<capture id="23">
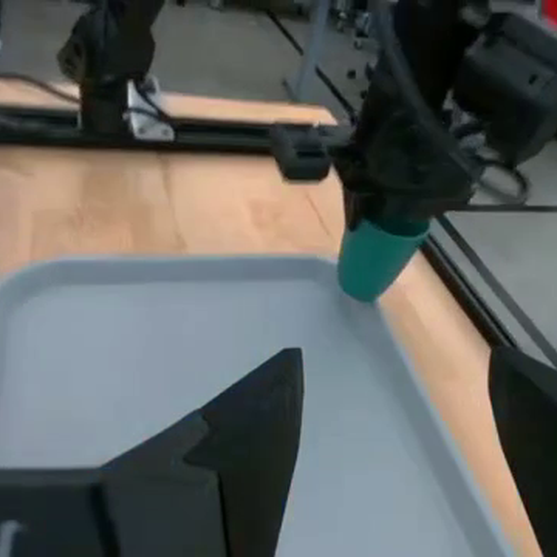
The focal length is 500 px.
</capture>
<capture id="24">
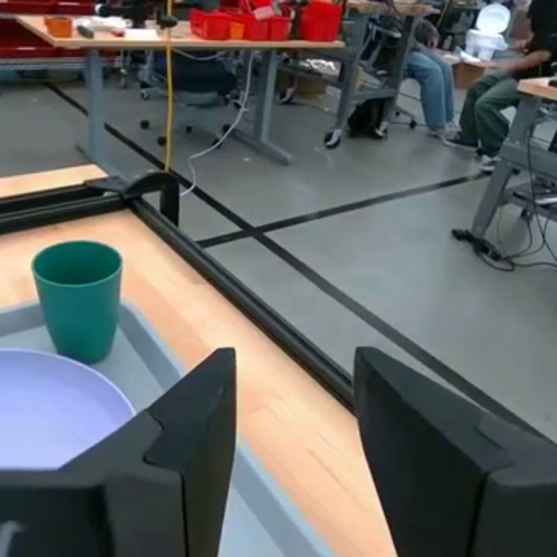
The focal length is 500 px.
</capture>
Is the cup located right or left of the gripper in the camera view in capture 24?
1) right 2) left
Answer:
2)
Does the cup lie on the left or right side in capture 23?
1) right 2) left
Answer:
1)
